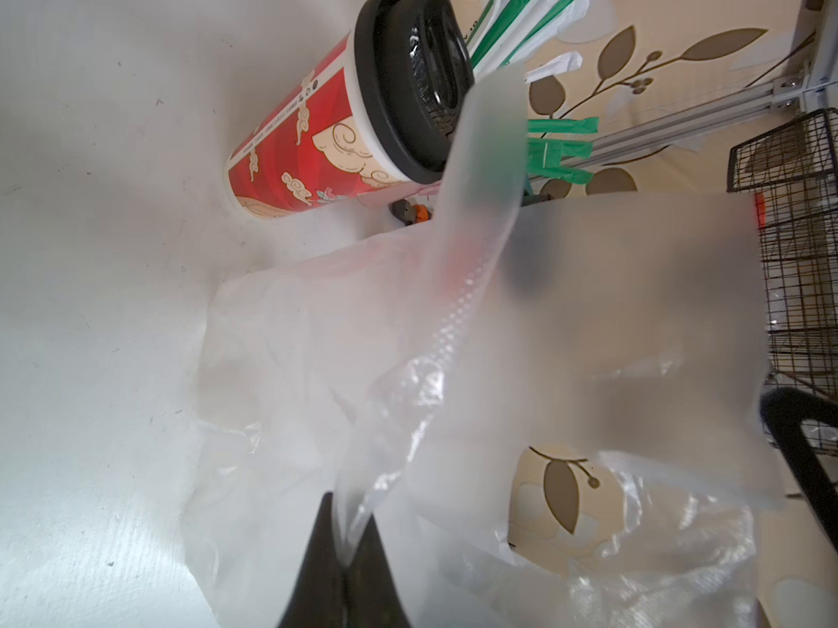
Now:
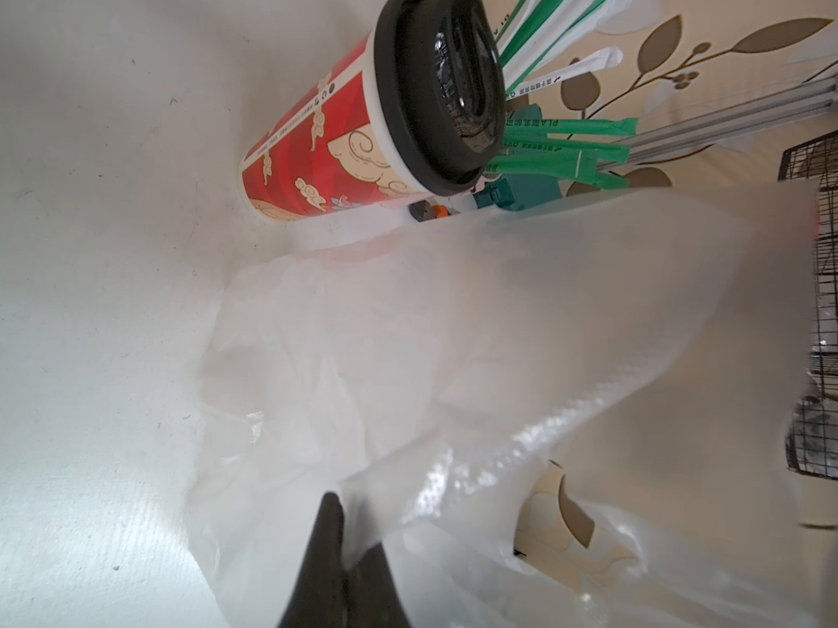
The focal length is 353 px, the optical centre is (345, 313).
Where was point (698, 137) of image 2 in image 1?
[656, 138]
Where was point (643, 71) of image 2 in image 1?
[603, 78]
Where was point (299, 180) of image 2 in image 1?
[285, 175]
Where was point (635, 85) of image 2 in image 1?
[596, 91]
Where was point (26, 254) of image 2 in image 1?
[15, 250]
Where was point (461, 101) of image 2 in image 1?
[436, 95]
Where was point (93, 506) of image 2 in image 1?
[86, 501]
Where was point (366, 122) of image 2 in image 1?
[349, 114]
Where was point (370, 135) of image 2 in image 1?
[353, 127]
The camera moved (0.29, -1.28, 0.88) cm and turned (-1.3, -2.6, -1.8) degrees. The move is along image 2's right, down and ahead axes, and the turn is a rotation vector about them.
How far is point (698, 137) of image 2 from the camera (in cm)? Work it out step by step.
Same point in image 1: (656, 138)
Lens distortion: small, but non-square pixels can throw off triangulation
Estimated depth ≈ 58.3 cm
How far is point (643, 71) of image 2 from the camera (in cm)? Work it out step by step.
Same point in image 1: (603, 78)
Lens distortion: small, but non-square pixels can throw off triangulation
Estimated depth ≈ 52.5 cm
